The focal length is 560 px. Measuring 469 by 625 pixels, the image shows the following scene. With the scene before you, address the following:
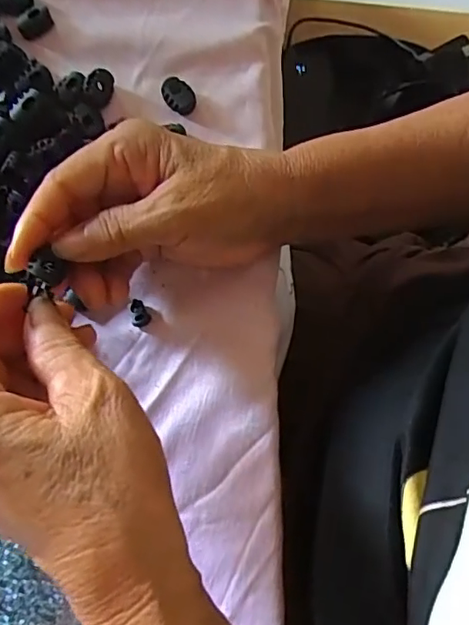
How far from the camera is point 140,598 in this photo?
188mm

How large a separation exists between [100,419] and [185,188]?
0.112 m

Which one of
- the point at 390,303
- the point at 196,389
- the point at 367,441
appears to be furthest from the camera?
the point at 390,303

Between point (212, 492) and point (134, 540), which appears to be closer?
point (134, 540)

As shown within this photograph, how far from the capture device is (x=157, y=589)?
190 mm

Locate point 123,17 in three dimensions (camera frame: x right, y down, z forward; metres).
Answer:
(-0.069, -0.185, 0.348)

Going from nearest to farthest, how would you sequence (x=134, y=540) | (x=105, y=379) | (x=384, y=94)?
(x=134, y=540) → (x=105, y=379) → (x=384, y=94)

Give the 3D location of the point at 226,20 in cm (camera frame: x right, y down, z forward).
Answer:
(-0.5, -18.2, 34.6)

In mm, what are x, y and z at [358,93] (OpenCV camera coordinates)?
(122, -216, 547)

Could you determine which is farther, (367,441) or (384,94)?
(384,94)

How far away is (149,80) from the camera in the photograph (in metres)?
0.342

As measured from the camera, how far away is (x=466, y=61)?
0.558 meters

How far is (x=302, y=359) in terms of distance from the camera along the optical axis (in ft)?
1.311

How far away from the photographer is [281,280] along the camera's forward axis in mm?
385

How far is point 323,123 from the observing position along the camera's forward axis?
57.6 cm

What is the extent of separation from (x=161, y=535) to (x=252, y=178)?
16.1 cm

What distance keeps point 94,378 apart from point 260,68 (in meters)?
0.228

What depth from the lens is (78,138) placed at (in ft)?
1.069

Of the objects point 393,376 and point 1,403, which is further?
point 393,376

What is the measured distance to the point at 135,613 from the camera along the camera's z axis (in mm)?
187

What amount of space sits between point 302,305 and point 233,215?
17.5cm

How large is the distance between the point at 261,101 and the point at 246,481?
0.224 m

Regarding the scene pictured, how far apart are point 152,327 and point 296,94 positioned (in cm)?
36.8
